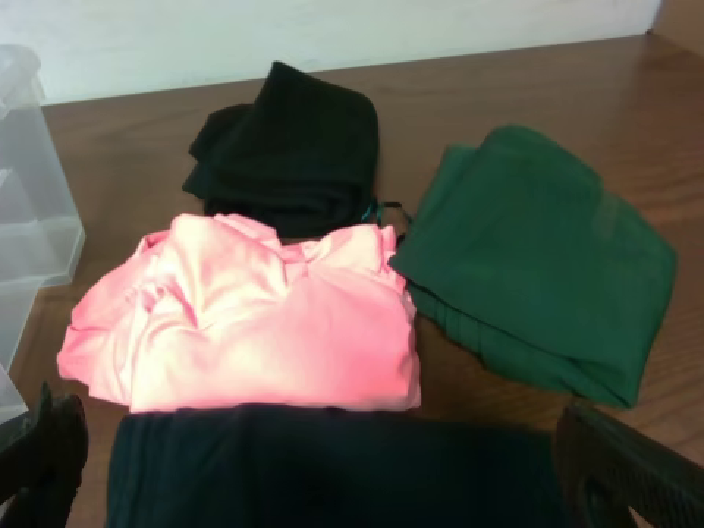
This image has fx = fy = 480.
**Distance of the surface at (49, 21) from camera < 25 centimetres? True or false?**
false

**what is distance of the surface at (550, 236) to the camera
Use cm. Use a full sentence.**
The surface at (550, 236) has a depth from the camera of 25 centimetres.

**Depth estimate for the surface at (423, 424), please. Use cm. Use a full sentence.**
The camera sees the surface at (423, 424) at a depth of 22 centimetres.

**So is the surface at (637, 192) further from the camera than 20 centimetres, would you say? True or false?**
true

